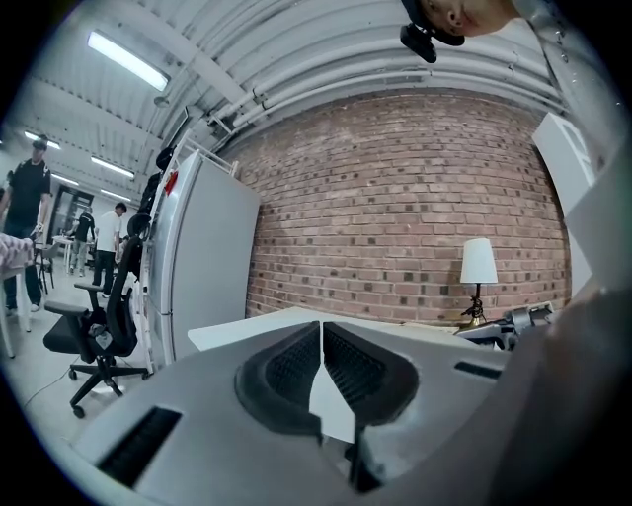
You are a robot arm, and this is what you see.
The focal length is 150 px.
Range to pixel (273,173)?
Roughly 113.6 cm
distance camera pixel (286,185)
Roughly 104.3 cm
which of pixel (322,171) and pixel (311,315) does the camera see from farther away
Pixel (322,171)
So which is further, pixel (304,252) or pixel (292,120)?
Pixel (292,120)
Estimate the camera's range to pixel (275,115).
Roughly 136.8 cm
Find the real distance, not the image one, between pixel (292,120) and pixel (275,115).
Roughly 43.7 cm
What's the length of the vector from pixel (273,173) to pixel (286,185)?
Roughly 23.5 cm
